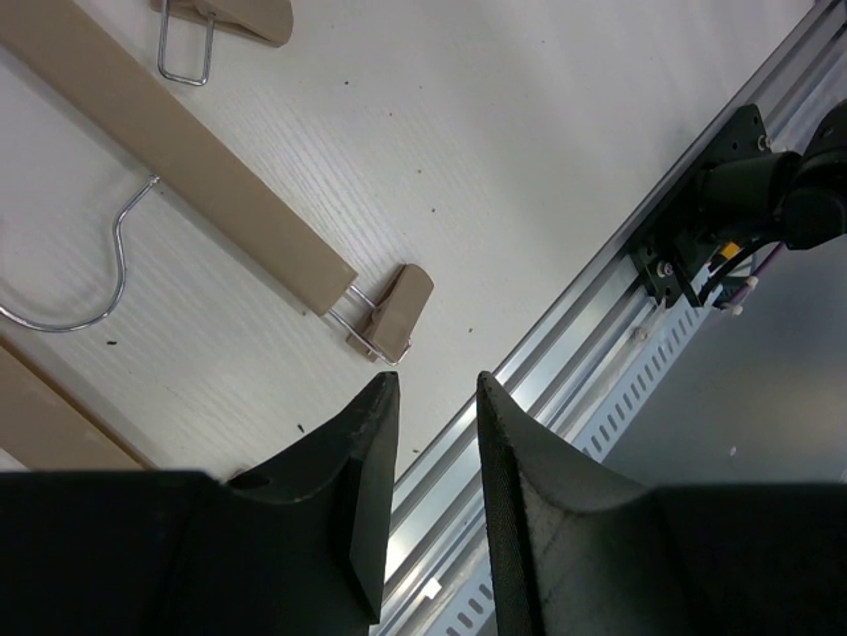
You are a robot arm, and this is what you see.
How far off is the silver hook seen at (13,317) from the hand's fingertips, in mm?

165

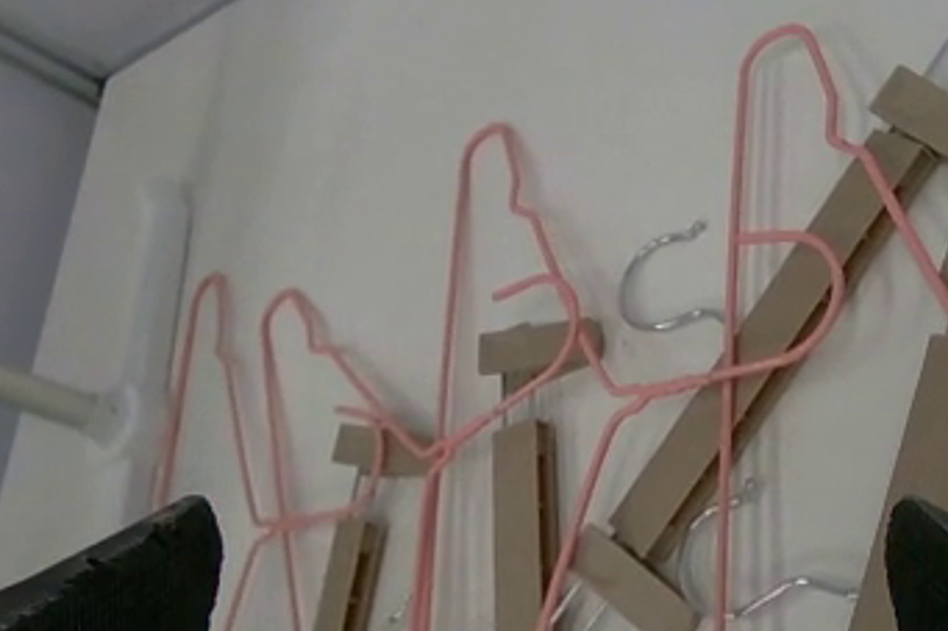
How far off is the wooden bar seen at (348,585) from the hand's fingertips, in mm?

398

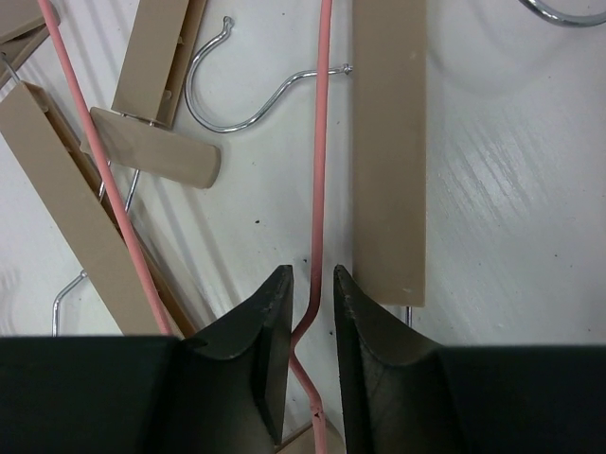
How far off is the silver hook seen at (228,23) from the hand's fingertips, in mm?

119

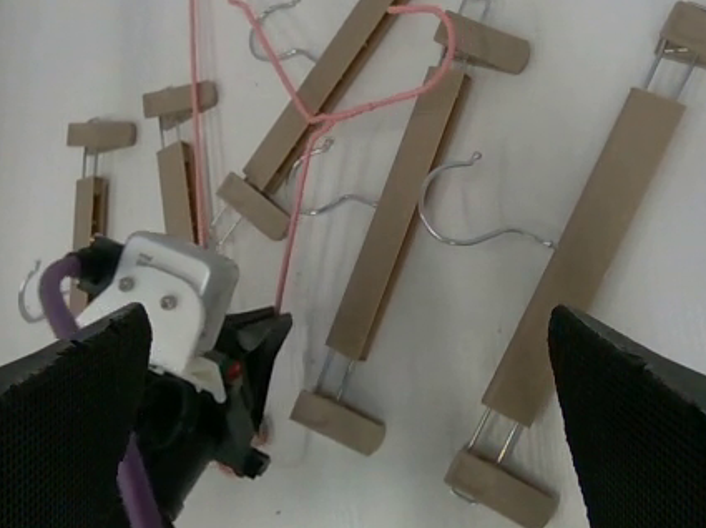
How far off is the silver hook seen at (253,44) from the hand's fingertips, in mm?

386

